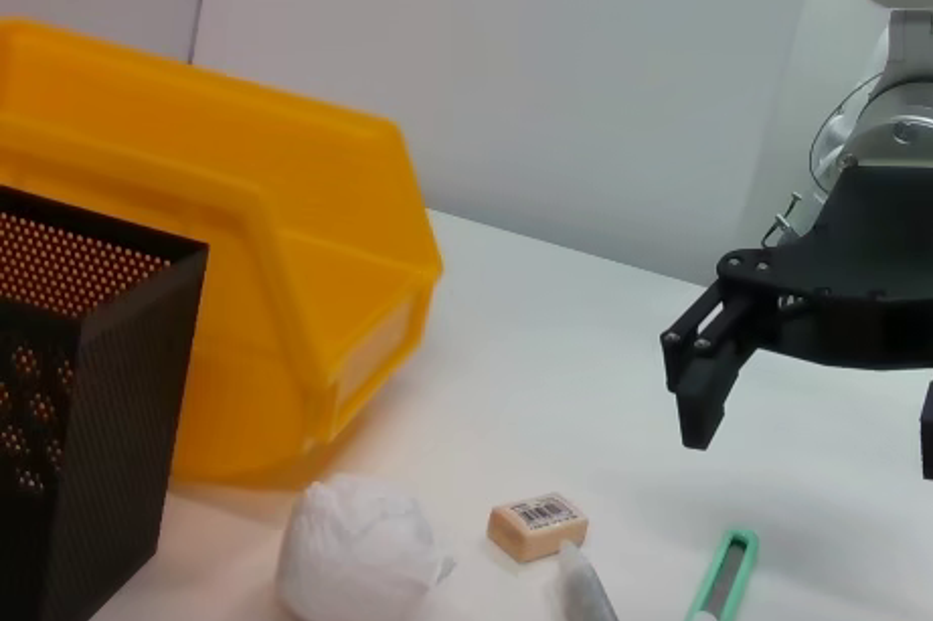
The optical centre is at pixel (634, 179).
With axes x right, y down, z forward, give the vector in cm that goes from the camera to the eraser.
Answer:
(-3.8, 13.0, 46.2)
